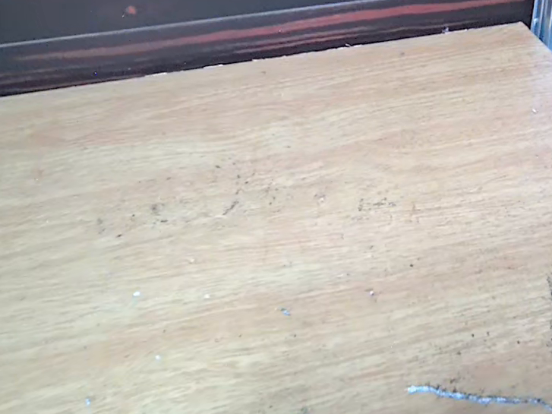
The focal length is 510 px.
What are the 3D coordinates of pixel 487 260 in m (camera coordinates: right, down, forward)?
(0.116, 0.028, 0.262)

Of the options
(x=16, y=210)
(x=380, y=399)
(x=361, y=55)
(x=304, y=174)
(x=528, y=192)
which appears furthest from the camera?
(x=361, y=55)

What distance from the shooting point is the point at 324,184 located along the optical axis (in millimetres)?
337

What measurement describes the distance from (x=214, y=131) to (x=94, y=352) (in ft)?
0.59

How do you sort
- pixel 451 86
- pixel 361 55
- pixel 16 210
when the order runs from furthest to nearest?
pixel 361 55 > pixel 451 86 > pixel 16 210

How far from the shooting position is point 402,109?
387mm

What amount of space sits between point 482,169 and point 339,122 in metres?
0.12

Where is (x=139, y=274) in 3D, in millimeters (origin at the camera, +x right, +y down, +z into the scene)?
(-68, 33, 309)

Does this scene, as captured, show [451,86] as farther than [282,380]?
Yes

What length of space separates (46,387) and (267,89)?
25.9cm

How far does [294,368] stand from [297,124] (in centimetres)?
19.8

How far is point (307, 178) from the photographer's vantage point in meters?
0.34

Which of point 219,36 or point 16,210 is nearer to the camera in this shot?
point 16,210

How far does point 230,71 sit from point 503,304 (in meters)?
0.32

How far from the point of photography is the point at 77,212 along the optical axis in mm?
362

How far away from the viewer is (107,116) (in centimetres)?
44.7

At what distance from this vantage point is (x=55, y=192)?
383mm

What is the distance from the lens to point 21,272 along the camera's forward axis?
1.081ft

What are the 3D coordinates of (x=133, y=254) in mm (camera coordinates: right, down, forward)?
(-75, 23, 323)

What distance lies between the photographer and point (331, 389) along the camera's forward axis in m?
0.23

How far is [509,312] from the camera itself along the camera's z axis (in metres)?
0.24

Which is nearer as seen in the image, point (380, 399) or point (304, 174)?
point (380, 399)
